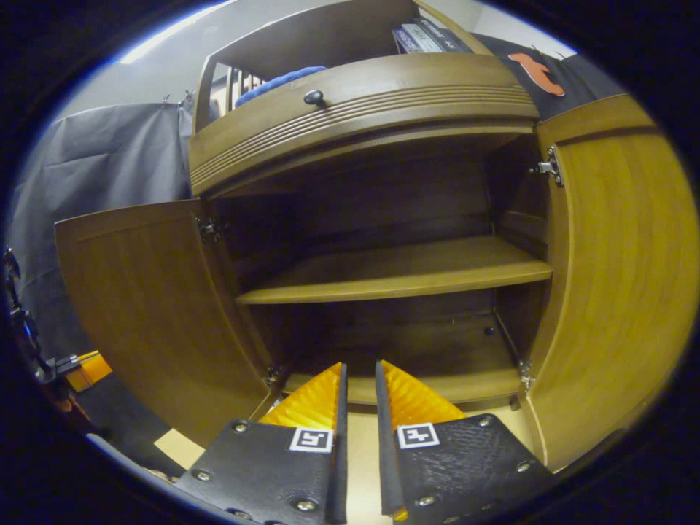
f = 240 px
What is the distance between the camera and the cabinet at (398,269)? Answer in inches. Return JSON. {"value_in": 15.1}
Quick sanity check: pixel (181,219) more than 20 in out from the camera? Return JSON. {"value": false}
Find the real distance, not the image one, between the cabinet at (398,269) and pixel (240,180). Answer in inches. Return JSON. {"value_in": 12.2}
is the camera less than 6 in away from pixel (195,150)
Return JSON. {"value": false}
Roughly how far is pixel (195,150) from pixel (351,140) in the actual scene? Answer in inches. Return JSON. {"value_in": 12.2}
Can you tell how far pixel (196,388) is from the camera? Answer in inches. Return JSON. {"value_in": 10.9}
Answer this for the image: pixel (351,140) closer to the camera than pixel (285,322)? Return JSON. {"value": true}
